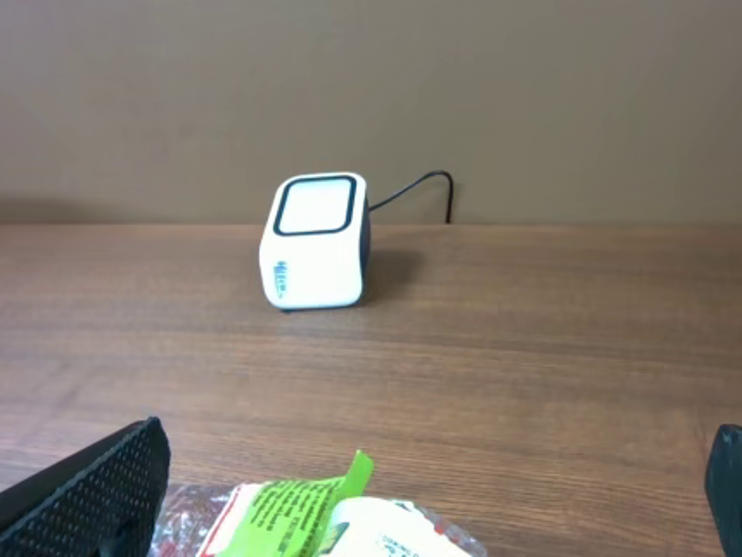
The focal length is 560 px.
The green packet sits 20 centimeters from the gripper's fingertips.
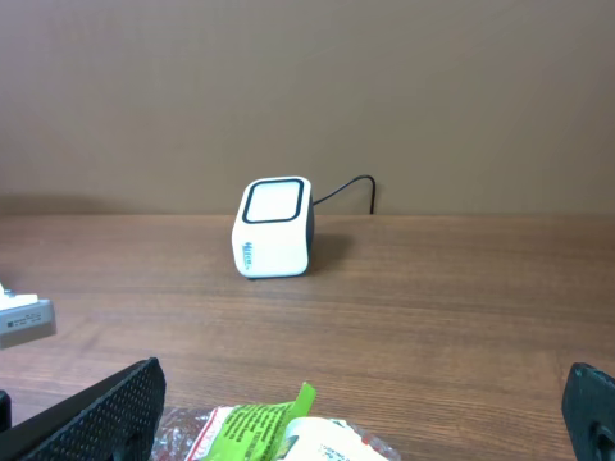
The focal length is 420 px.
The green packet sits 20 centimeters from the gripper's fingertips.
